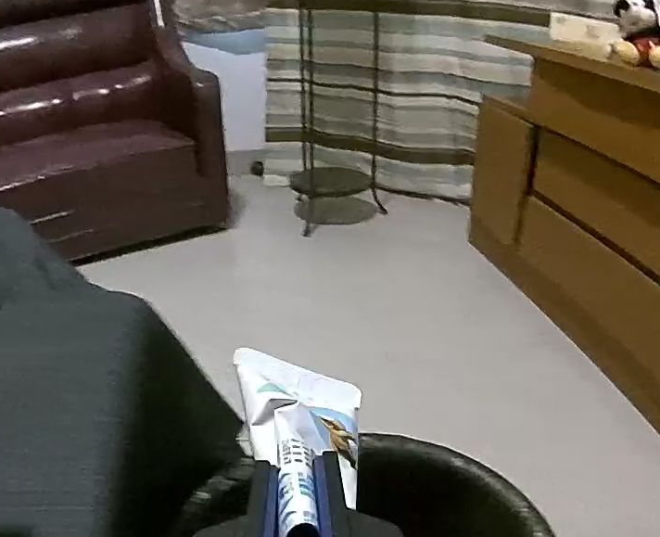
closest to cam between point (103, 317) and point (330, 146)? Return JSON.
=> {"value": "point (103, 317)"}
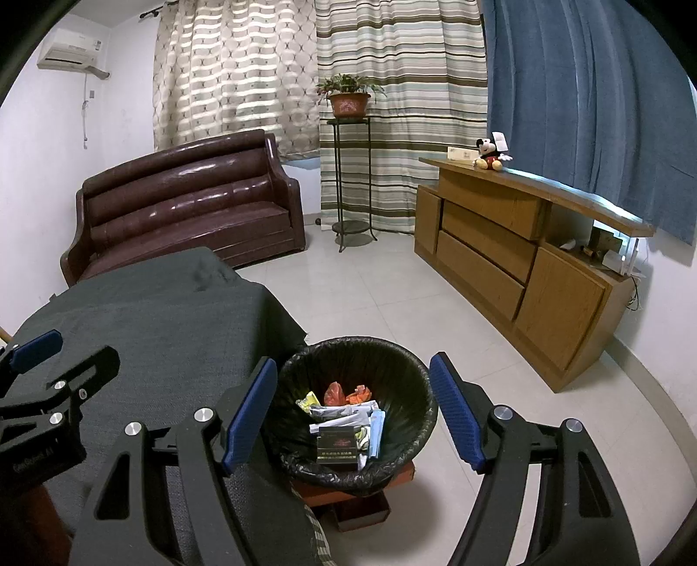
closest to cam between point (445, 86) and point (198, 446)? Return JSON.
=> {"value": "point (198, 446)"}
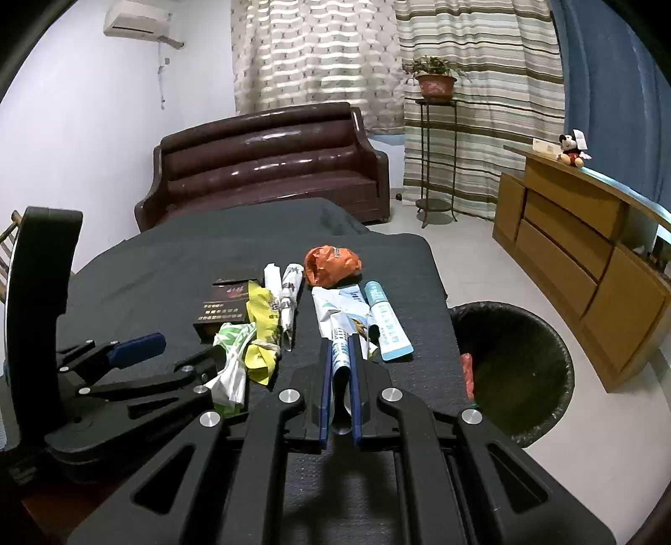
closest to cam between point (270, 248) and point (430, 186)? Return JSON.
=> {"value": "point (270, 248)"}
